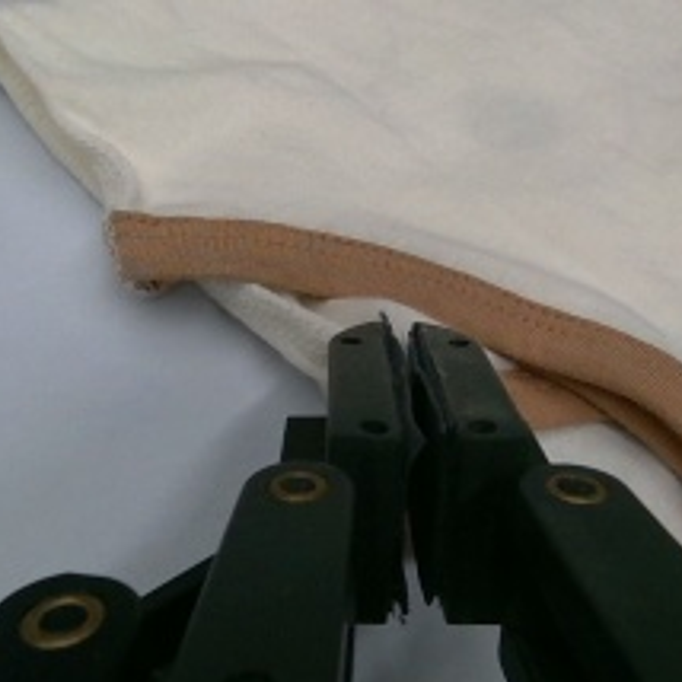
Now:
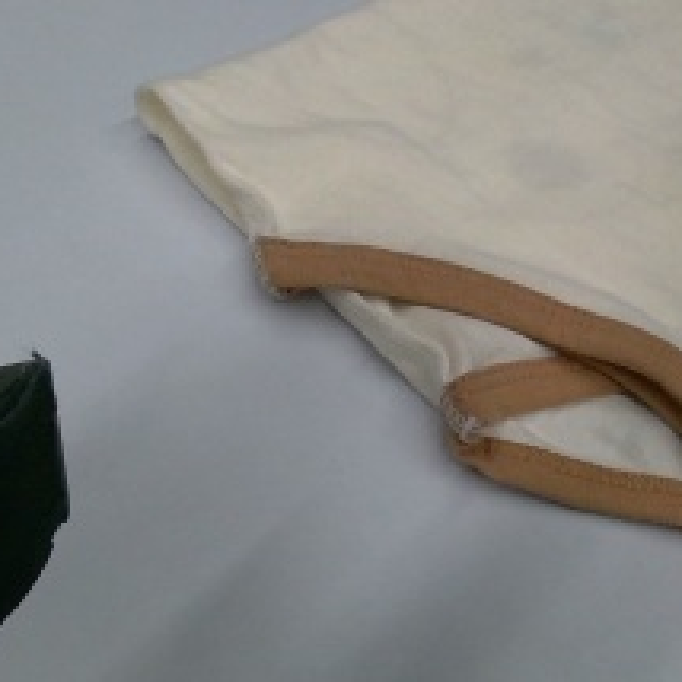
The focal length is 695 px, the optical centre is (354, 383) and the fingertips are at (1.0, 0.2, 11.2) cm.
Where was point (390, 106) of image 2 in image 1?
[311, 44]
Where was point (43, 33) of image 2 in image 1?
out of view
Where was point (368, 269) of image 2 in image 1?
[262, 253]
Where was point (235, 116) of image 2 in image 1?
[94, 53]
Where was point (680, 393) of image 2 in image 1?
out of view
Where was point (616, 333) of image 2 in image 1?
[598, 340]
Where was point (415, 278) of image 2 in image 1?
[328, 267]
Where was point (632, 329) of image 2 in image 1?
[620, 336]
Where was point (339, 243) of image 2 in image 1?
[223, 219]
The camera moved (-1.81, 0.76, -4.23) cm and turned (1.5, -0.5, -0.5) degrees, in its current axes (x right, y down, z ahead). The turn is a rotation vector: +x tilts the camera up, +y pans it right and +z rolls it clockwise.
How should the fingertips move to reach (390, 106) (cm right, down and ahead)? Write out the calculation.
Same point in image 1: (311, 44)
Lens distortion: small
Without the rotation = (311, 44) rotated by (-1.5, 0.5, 0.5) degrees = (320, 66)
Disparity in x = 320 − 390 = -70 px
Pixels from centre = 320 − 354 = -34 px
Depth = (focal length × move right − pixels from centre × move ahead) ÷ disparity = (695 × (-1.81) − (-34) × (-4.23)) ÷ (-70) = (-1257.95 − 143.82) ÷ (-70) = -1401.77 ÷ (-70) = 20.0 cm
Right of the camera = (x − centre x) × depth ÷ focal length = (390 − 354) × 20.0 ÷ 695 = 1.0 cm
Down from the camera = (y − centre y) × depth ÷ focal length = (106 − 383) × 20.0 ÷ 695 = -8.0 cm
Offset = (right, down, depth) − fingertips = (1.0, -8.0, 20.0) − (1.0, 0.2, 11.2) = (0.0, -8.2, 8.8) cm
Between the fingers? no
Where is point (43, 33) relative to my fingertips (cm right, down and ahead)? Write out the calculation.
Same point in image 1: out of view, so can't triangulate
Depth by eye ≈ 20.2 cm
Right of the camera ≈ -9.2 cm
Down from the camera ≈ -10.3 cm
Offset = (right, down, depth) − fingertips = (-9.2, -10.3, 20.2) − (1.0, 0.2, 11.2) = (-10.2, -10.5, 9.0) cm
Between the fingers? no
